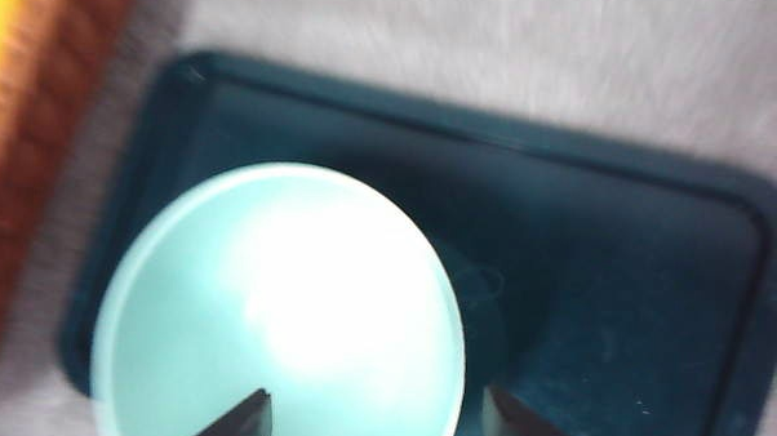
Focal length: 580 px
To place the dark tray at 624,259 at the horizontal centre of the image, should we move it left or right?
left
Keeping the teal bowl at 282,279 where it is, which way must the dark tray at 624,259 be moved to reach it, right or left?
left
